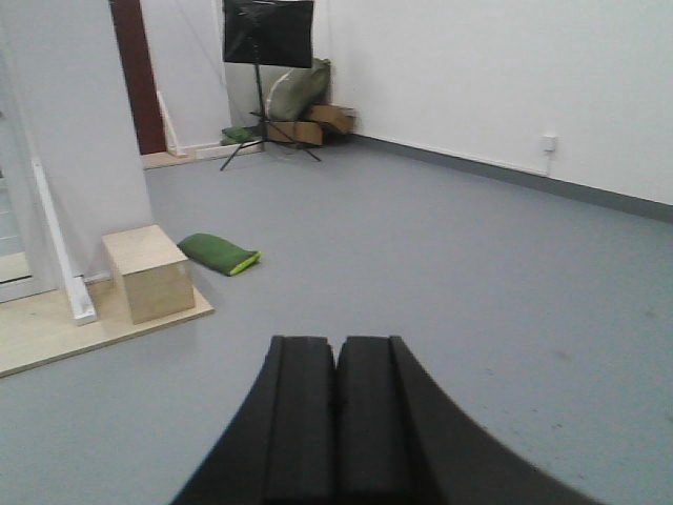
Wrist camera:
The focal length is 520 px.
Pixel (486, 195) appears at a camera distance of 3.23 m.
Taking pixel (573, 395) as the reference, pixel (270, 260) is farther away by 0.98 m.
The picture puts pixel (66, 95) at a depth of 2.05 m.
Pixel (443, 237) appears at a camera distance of 2.63 m.
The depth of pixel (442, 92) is 3.80 m.
